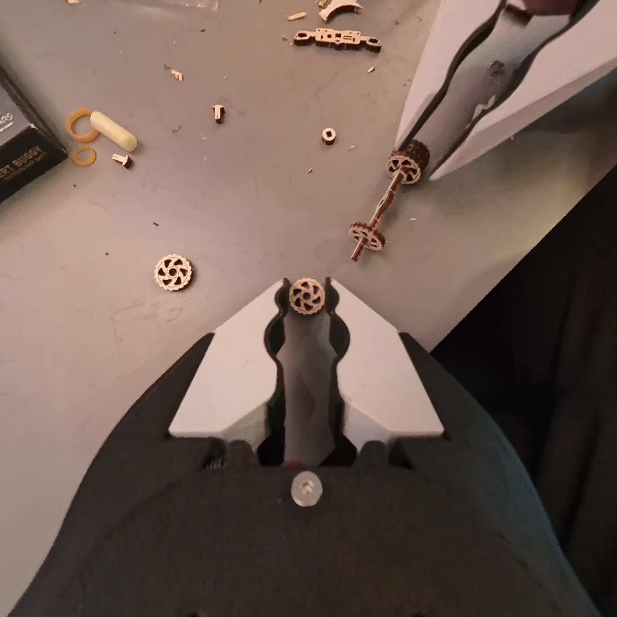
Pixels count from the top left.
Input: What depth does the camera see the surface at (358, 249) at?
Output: 14.7 centimetres
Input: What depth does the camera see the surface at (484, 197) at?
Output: 16.1 centimetres
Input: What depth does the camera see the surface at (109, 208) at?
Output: 15.8 centimetres
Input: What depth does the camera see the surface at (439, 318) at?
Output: 15.3 centimetres
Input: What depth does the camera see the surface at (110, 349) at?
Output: 15.0 centimetres
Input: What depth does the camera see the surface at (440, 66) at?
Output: 10.5 centimetres
